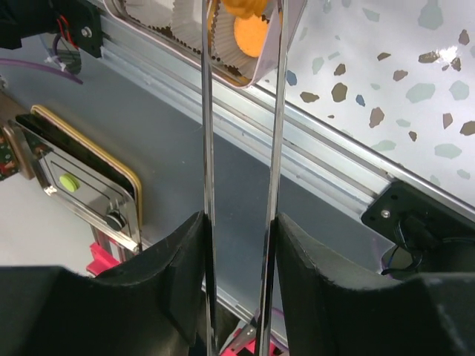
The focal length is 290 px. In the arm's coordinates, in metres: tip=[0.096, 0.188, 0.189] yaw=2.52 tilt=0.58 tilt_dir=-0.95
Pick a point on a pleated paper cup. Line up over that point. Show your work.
Pleated paper cup: pixel (152, 12)
Spot straight below the gripper: (347, 93)
Offset right in the image ≈ -0.207 m
Offset up in the image ≈ 0.052 m
Image right, in the arm's axes = (cos(yaw), sin(yaw)) = (cos(2.52), sin(2.52)) = (-0.813, 0.582)
Image up, in the arm's axes = (-sin(yaw), cos(yaw)) = (-0.582, -0.813)
Move = offset right × image right + offset up × image up = -0.207 × (-0.813, 0.582) + 0.052 × (-0.582, -0.813) = (0.138, -0.163) m
Target = tip + move = (0.096, 0.188) + (0.138, -0.163) = (0.234, 0.025) m
Distance to move = √(0.138² + (-0.163)²) = 0.214 m
Lined up before the move (within 0.02 m)? 0.214 ≥ 0.02, so no
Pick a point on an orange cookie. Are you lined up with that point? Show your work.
Orange cookie: pixel (249, 30)
Spot straight below the gripper: (347, 93)
Offset right in the image ≈ -0.095 m
Offset up in the image ≈ 0.046 m
Image right, in the arm's axes = (cos(yaw), sin(yaw)) = (cos(2.52), sin(2.52)) = (-0.813, 0.582)
Image up, in the arm's axes = (-sin(yaw), cos(yaw)) = (-0.582, -0.813)
Move = offset right × image right + offset up × image up = -0.095 × (-0.813, 0.582) + 0.046 × (-0.582, -0.813) = (0.050, -0.093) m
Target = tip + move = (0.096, 0.188) + (0.050, -0.093) = (0.146, 0.095) m
Distance to move = √(0.050² + (-0.093)²) = 0.106 m
Lined up (within 0.02 m)? 0.106 ≥ 0.02, so no
